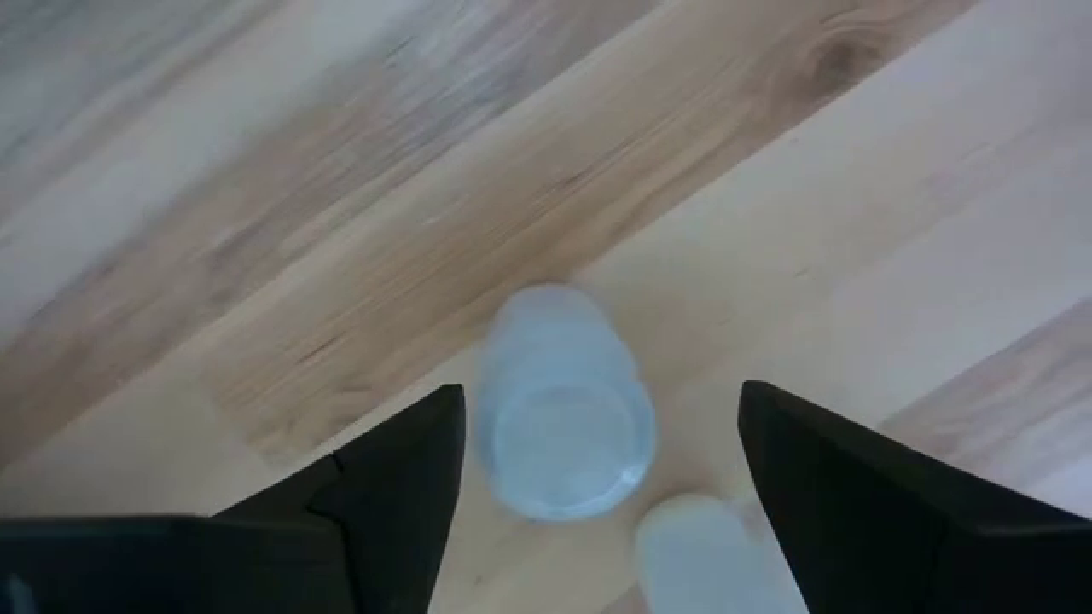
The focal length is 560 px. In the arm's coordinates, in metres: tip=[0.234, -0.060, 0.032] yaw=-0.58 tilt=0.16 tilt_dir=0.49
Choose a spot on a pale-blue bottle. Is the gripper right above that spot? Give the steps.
Pale-blue bottle: pixel (563, 428)
Spot straight below the gripper: (602, 409)
Error right in the picture ≈ -0.010 m
Error up in the picture ≈ 0.006 m (measured parallel to the ground, though from here the point appears below the landing spot)
Picture right, in the arm's axes = (cos(yaw), sin(yaw)) = (cos(-0.58), sin(-0.58)) = (0.836, -0.548)
Picture up, in the arm's axes = (-sin(yaw), cos(yaw)) = (0.548, 0.836)
Move = error right * picture right + error up * picture up = -0.010 * (0.836, -0.548) + 0.006 * (0.548, 0.836) = (-0.005, 0.010) m
Goal = tip + move = (0.234, -0.060) + (-0.005, 0.010) = (0.229, -0.050) m
Length of the move = sqrt((-0.005)^2 + 0.010^2) = 0.011 m
Lined up (within 0.02 m)? 0.011 < 0.02, so yes
